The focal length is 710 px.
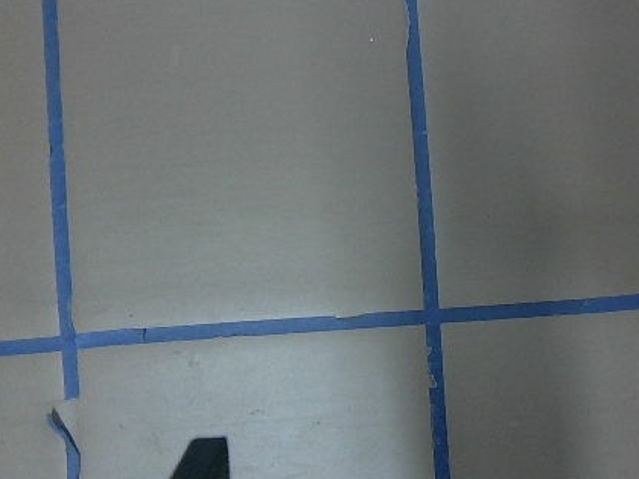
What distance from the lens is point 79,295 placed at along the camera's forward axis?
1.587ft

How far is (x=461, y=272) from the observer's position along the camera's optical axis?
46.0cm

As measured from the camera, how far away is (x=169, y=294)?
47.8 cm

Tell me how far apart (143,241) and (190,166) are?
0.058 m

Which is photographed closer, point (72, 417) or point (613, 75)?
point (613, 75)

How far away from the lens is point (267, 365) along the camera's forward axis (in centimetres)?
47.3

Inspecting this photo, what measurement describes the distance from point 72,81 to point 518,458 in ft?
1.263

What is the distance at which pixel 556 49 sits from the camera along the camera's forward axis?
45.0 cm

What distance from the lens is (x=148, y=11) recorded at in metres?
0.475

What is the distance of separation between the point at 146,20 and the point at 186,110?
0.216 ft

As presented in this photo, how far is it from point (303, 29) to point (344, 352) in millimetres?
215

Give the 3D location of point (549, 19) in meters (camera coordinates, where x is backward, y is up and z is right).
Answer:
(-0.450, 0.146, 0.152)

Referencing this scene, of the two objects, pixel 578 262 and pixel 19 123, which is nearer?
pixel 578 262

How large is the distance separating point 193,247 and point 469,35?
0.754 ft

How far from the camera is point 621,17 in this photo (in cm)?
44.5

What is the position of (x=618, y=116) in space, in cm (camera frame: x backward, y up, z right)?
(-44.7, 8.1, 19.7)

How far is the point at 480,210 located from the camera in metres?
0.458

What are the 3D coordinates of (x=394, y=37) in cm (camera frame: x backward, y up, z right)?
(-46.0, 13.4, 5.0)

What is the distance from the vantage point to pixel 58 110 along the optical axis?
0.482 m

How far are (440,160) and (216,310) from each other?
0.583 feet
